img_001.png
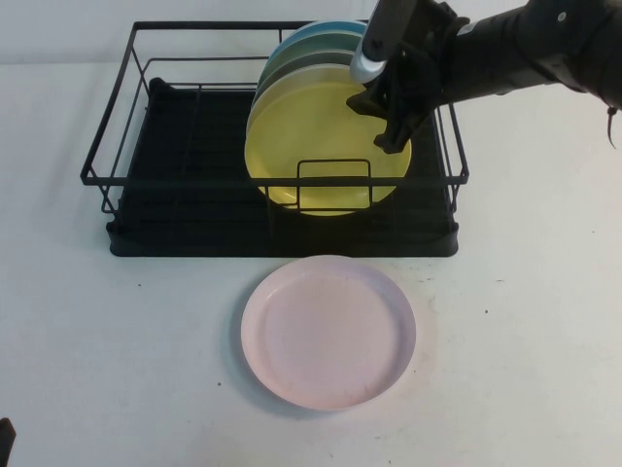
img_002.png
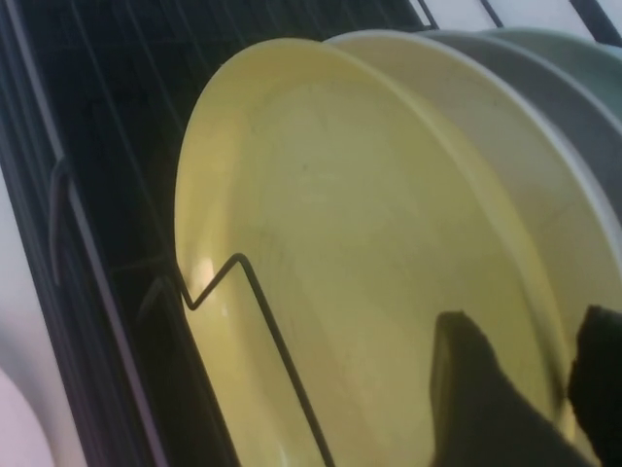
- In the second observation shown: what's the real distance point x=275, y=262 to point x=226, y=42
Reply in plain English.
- Best guess: 19.5 centimeters.
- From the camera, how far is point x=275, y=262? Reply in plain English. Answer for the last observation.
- Looks like 22.7 centimeters.
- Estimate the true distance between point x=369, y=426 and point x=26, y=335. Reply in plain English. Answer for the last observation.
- approx 16.7 centimeters
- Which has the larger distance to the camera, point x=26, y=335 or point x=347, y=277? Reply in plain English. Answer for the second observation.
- Point x=26, y=335 is the farther one.
